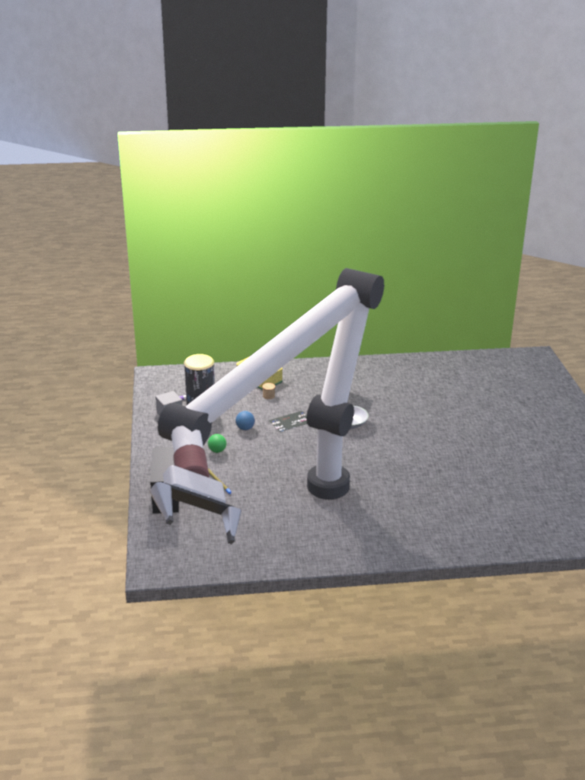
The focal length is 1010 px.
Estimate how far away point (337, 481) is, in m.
1.975
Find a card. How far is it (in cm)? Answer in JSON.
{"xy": [289, 421], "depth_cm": 222.9}
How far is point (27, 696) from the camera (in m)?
2.630
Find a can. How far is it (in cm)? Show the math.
Position in the image: (198, 375)
Edge pixels: (185, 380), (214, 378)
Size in the image = sqrt((214 - 185)^2 + (380 - 378)^2) = 29 px
Physical size ≈ 6.3 cm
Depth = focal length * physical size / size in the image = 1010 * 6.3 / 29 = 219.4 cm
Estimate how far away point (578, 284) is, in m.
4.896
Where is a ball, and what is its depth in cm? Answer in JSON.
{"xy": [217, 443], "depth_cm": 209.7}
